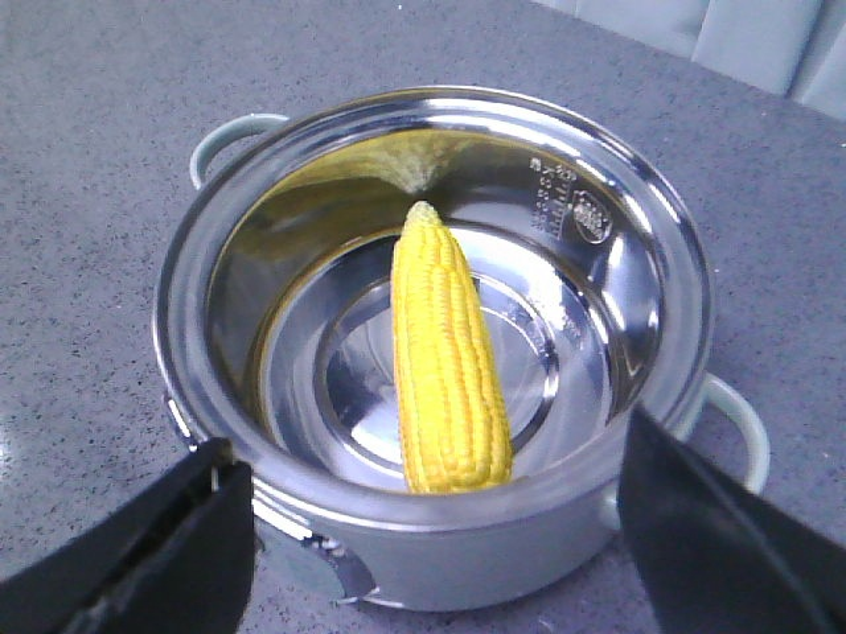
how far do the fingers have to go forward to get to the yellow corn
Something like 0.174 meters.
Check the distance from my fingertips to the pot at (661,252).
0.206 meters, roughly.
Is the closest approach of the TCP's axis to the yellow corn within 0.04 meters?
No.
